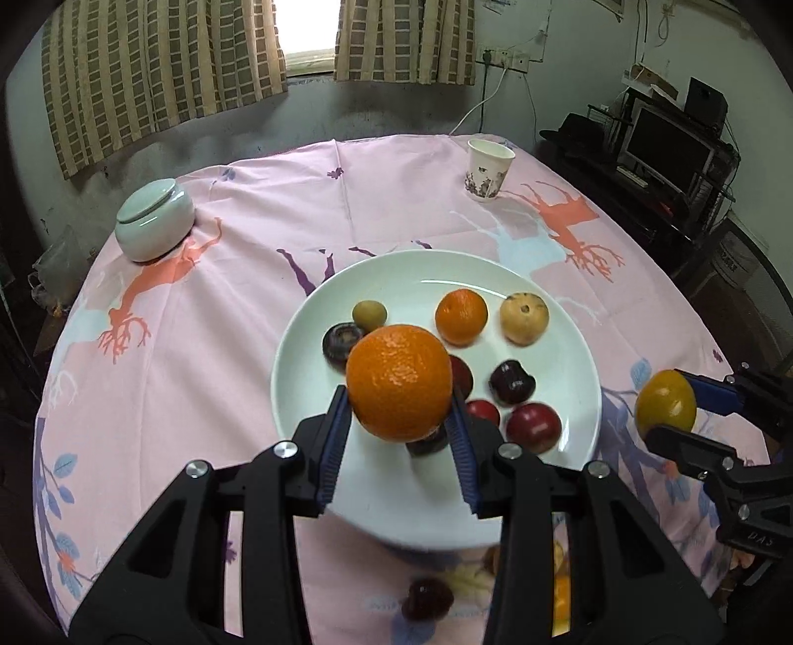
If you cropped rows off the top of the photo one at a time, which of the bright orange at (400, 368) or the paper cup at (488, 160) would disappear first?
the paper cup
If each object's y is its pixel distance from the top edge of the image, which is farther from zero, the bright orange at (400, 368) or the paper cup at (488, 160)?
the bright orange
Which direction should the bright orange at (400, 368) be pushed, toward the camera or away from the camera, so it ends up the same distance from the lens as the paper cup at (488, 160)?
away from the camera
Suppose the lens is sharp at the distance of the bright orange at (400, 368). Is the paper cup at (488, 160) blurry from being behind the focus or in front of the focus?
behind the focus
